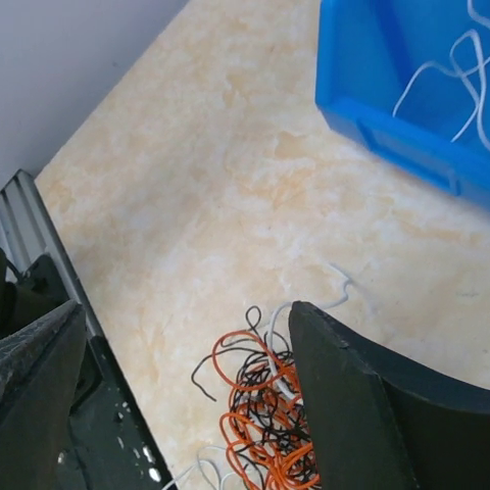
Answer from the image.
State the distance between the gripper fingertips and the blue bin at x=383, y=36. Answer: about 25.4 cm
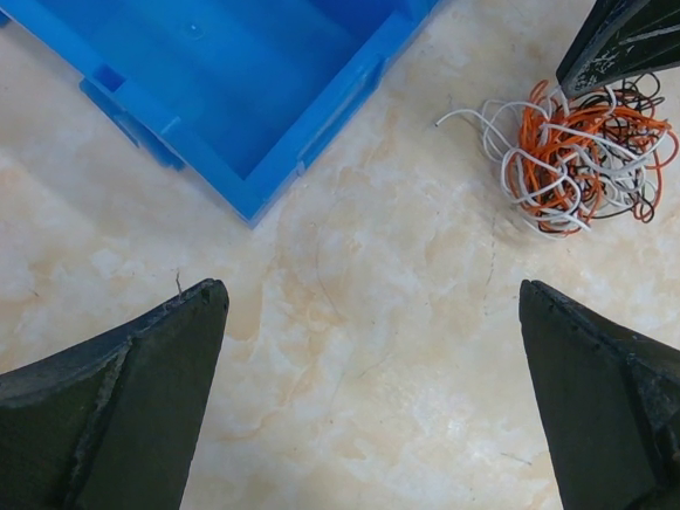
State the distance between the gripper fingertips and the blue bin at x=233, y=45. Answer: about 22.9 cm
